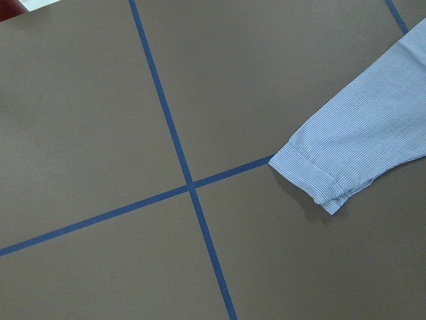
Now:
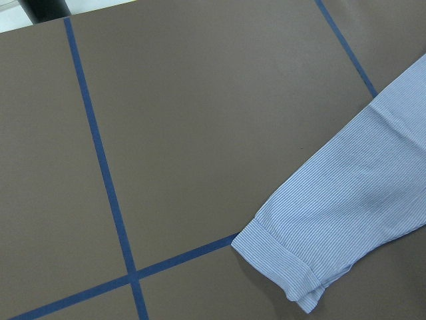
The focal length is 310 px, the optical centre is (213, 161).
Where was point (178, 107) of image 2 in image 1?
[223, 51]
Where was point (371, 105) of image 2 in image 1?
[400, 42]
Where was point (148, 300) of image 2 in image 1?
[203, 203]
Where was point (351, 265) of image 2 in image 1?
[372, 179]
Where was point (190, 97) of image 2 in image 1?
[233, 42]
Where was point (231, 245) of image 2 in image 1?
[268, 163]
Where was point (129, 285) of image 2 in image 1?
[188, 192]
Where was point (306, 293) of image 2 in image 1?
[330, 199]
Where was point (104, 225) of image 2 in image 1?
[167, 148]
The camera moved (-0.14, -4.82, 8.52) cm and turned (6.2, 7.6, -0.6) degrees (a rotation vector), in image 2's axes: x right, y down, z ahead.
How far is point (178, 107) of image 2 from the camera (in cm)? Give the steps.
Match in image 1: (223, 51)
Lens distortion: small
Without the rotation = (223, 51) rotated by (-6.2, -7.6, 0.6) degrees = (183, 87)
Shift in y = 87 − 107 = -20 px
Pixels from centre = 87 − 161 = -74 px
Depth = (focal length × move down − pixels from centre × move ahead) / shift = (310 × (-4.82) − (-74) × 8.52) / (-20) = (-1494.2 − (-630.48)) / (-20) = -863.72 / (-20) = 43.2 cm
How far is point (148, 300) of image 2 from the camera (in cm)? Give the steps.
Match in image 1: (203, 203)
Lens distortion: small
Without the rotation = (203, 203) rotated by (-6.2, -7.6, 0.6) degrees = (160, 238)
Shift in y = 238 − 300 = -62 px
Pixels from centre = 238 − 161 = 77 px
Depth = (focal length × move down − pixels from centre × move ahead) / shift = (310 × (-4.82) − 77 × 8.52) / (-62) = (-1494.2 − 656.04) / (-62) = -2150.24 / (-62) = 34.7 cm
